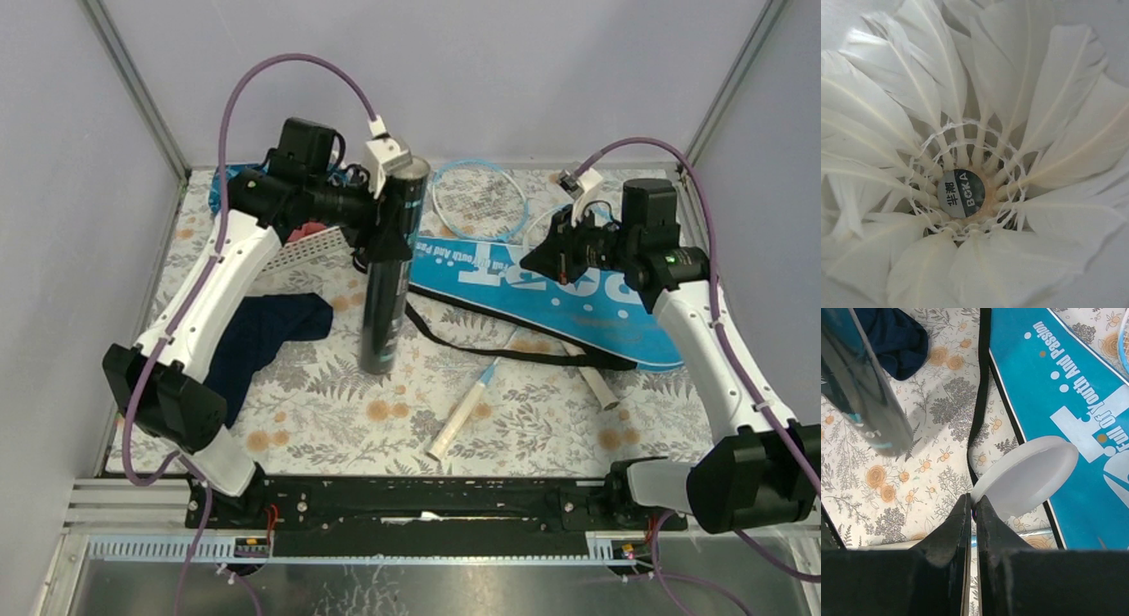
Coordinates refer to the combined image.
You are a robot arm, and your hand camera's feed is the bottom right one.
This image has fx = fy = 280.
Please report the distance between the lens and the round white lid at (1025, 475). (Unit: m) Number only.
0.156

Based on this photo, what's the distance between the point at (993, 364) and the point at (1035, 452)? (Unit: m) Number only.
0.328

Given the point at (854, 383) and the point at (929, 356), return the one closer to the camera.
point at (854, 383)

